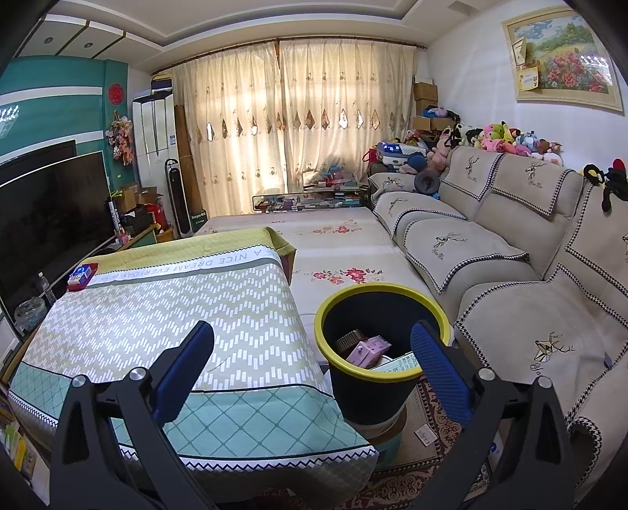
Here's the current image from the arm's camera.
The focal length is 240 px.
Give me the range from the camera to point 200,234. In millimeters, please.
2193

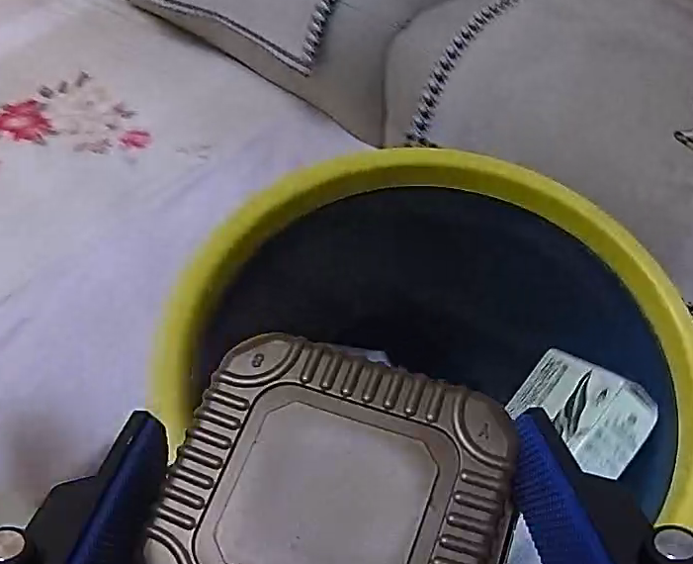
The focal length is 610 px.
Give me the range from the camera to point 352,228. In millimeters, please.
297

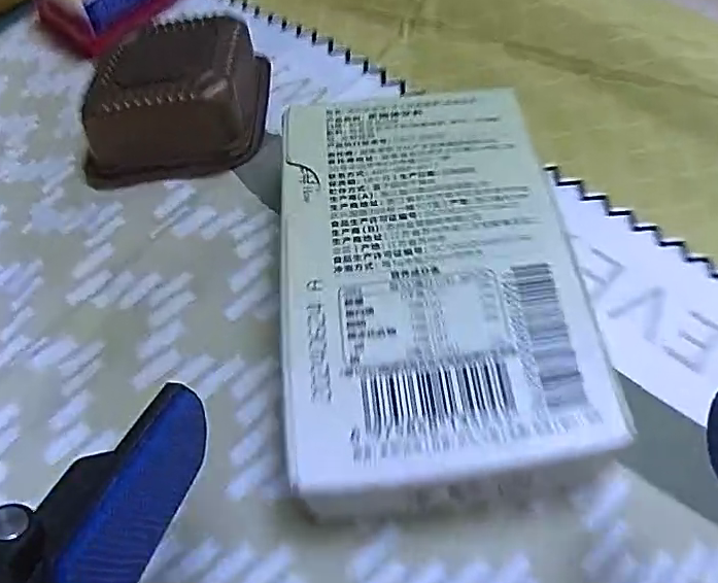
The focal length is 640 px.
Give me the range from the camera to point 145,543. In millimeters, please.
93

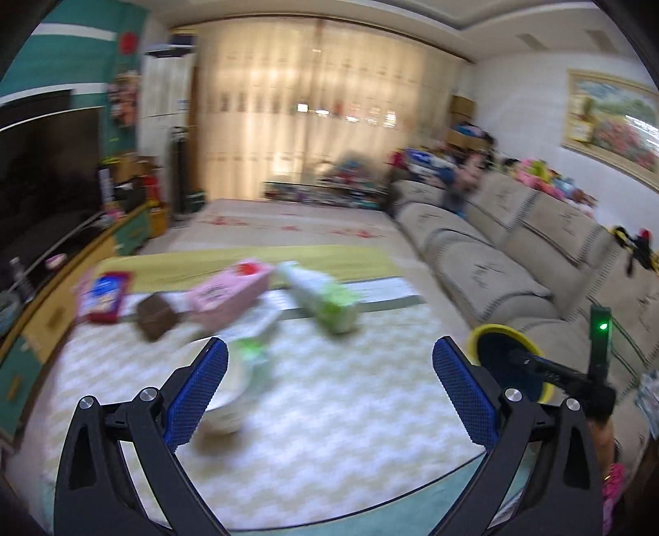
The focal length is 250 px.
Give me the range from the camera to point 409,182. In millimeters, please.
2114

